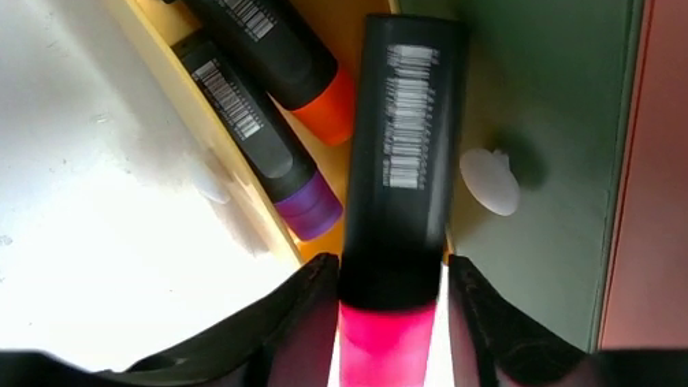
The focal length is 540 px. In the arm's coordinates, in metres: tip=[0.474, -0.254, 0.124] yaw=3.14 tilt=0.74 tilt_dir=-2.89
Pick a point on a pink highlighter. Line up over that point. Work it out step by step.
Pink highlighter: at (413, 64)
Going straight down, the gripper lands at: (391, 266)
Offset right in the picture ≈ 0.012 m
Offset up in the picture ≈ 0.055 m
Picture right, in the arm's axes = (cos(yaw), sin(yaw)) = (cos(3.14), sin(3.14)) = (-1.000, 0.002)
Picture up, in the arm's axes = (-sin(yaw), cos(yaw)) = (-0.002, -1.000)
Move = offset right × picture right + offset up × picture up = 0.012 × (-1.000, 0.002) + 0.055 × (-0.002, -1.000) = (-0.012, -0.055) m
Goal = tip + move = (0.474, -0.254) + (-0.012, -0.055) = (0.462, -0.309) m
Distance to move = √((-0.012)² + (-0.055)²) = 0.056 m
Lined up before moving (within 0.02 m)? 0.056 ≥ 0.02, so no
